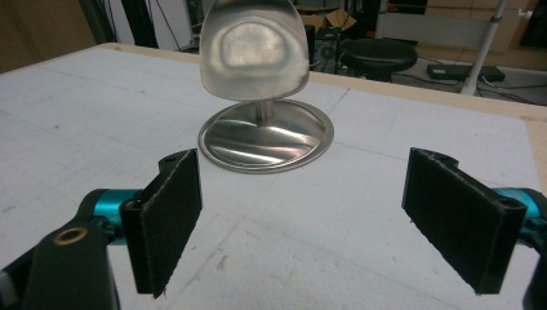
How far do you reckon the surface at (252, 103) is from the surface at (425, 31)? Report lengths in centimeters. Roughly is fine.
176

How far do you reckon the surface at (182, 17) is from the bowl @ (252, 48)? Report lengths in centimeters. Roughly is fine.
283

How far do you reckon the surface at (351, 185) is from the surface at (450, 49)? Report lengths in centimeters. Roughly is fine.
242

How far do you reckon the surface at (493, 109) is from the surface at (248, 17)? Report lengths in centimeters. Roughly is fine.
33

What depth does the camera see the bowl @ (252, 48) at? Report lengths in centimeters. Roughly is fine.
20

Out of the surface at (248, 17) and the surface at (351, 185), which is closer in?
surface at (248, 17)

